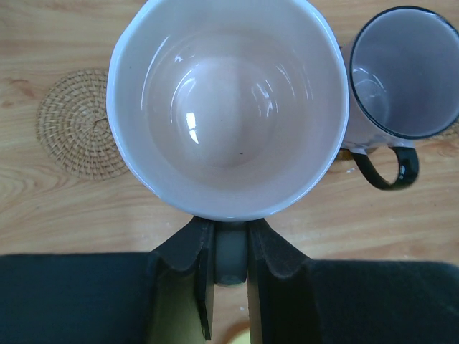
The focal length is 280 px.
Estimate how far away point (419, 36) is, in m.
0.192
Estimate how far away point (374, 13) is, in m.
0.282
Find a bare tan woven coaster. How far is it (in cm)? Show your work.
Location: (74, 134)
Opposite edges: (66, 76), (87, 178)
Span in pixels = √((87 - 66)² + (178 - 76)²) = 104 px
Real span ≈ 9.3 cm
Depth = focal length · real span / span in pixels = 280 · 9.3 / 104 = 25.0 cm
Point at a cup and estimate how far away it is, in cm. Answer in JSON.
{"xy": [228, 96], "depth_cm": 13.6}
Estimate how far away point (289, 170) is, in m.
0.120
